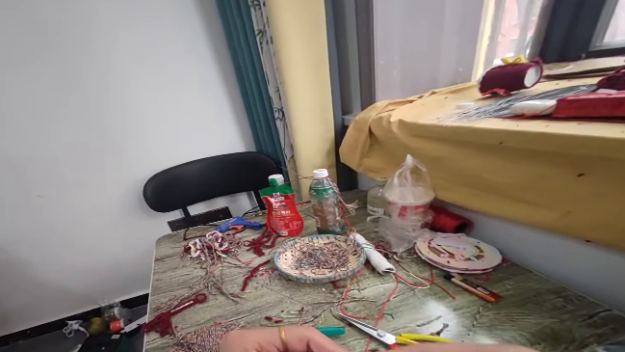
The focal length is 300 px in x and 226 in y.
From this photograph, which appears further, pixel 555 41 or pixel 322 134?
pixel 555 41

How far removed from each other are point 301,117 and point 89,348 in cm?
136.8

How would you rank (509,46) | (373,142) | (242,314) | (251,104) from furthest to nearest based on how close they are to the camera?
(509,46)
(251,104)
(373,142)
(242,314)

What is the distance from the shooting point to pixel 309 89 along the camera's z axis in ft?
2.679

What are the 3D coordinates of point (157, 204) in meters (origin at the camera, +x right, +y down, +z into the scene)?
(-0.504, 0.116, 0.910)

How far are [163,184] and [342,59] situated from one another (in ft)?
2.238

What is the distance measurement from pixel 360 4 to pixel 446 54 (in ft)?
0.880

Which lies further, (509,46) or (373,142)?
(509,46)

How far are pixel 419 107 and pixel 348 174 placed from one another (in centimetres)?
37.9

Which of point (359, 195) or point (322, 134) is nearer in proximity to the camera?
point (322, 134)

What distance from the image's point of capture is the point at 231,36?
0.907 metres

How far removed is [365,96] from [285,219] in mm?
465

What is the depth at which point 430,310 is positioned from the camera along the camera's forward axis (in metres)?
0.507

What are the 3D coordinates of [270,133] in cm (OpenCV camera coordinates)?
(-14.1, -17.8, 100.5)

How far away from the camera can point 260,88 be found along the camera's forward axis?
93.6 cm

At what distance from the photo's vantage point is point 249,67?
0.930 metres

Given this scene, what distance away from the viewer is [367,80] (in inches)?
33.08

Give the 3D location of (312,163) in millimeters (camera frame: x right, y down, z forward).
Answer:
(-6, -47, 937)

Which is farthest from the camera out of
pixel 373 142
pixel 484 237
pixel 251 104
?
pixel 251 104

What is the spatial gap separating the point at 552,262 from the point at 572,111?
0.377 metres

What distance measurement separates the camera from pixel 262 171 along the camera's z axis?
107.7 cm

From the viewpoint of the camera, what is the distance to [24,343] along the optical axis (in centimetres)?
99.7

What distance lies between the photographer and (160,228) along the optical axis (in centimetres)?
113.2
